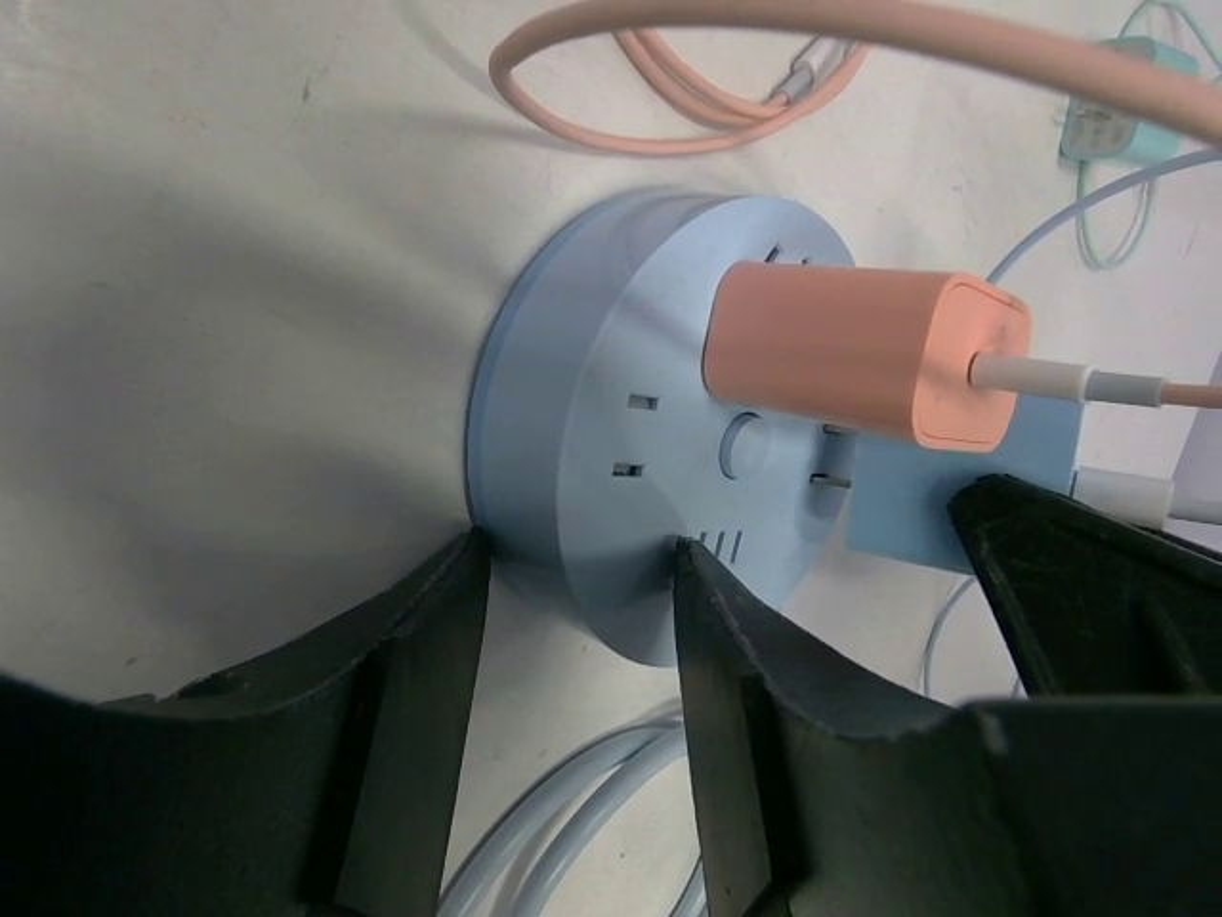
With pixel columns counted from the left edge, is the orange plug's column minus the centre column positive or negative?
=> positive
Suppose the round socket slid a tiny bit left within the picture. Would its on-screen distance from the orange plug grow?
=> yes
